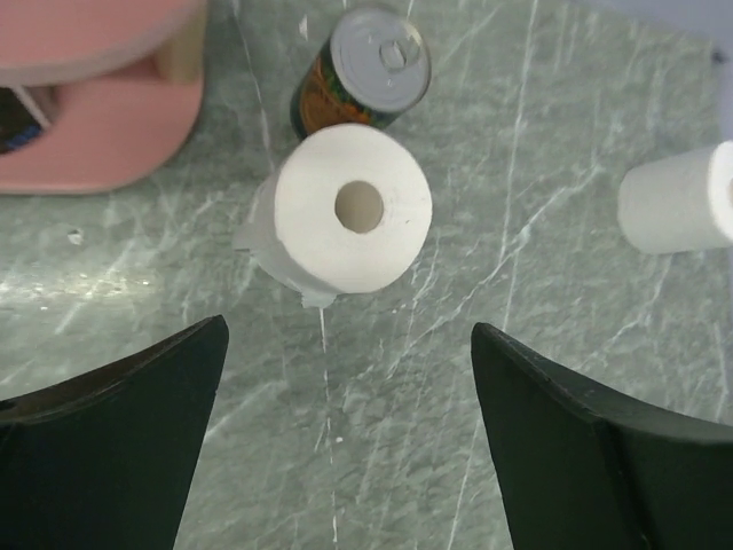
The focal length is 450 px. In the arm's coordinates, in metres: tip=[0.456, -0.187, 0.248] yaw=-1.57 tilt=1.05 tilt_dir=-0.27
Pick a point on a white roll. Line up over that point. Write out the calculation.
White roll: at (344, 212)
Going straight down, the gripper lands at: (239, 327)
Error right in the picture ≈ 0.050 m
Error up in the picture ≈ 0.076 m
Picture right, in the arm's axes = (cos(yaw), sin(yaw)) = (cos(-1.57), sin(-1.57)) = (0.001, -1.000)
Picture up, in the arm's axes = (-sin(yaw), cos(yaw)) = (1.000, 0.001)
Move = error right × picture right + error up × picture up = 0.050 × (0.001, -1.000) + 0.076 × (1.000, 0.001) = (0.076, -0.050) m
Target = tip + move = (0.456, -0.187) + (0.076, -0.050) = (0.532, -0.237) m
Length of the move = √(0.076² + (-0.050)²) = 0.091 m
Already lined up (within 0.02 m)? 0.091 ≥ 0.02, so no
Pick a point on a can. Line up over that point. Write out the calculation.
Can: at (361, 75)
Going straight down, the gripper lands at: (239, 327)
Error right in the picture ≈ 0.054 m
Error up in the picture ≈ 0.164 m
Picture right, in the arm's axes = (cos(yaw), sin(yaw)) = (cos(-1.57), sin(-1.57)) = (0.001, -1.000)
Picture up, in the arm's axes = (-sin(yaw), cos(yaw)) = (1.000, 0.001)
Move = error right × picture right + error up × picture up = 0.054 × (0.001, -1.000) + 0.164 × (1.000, 0.001) = (0.164, -0.054) m
Target = tip + move = (0.456, -0.187) + (0.164, -0.054) = (0.620, -0.241) m
Length of the move = √(0.164² + (-0.054)²) = 0.173 m
Already lined up (within 0.02 m)? 0.173 ≥ 0.02, so no
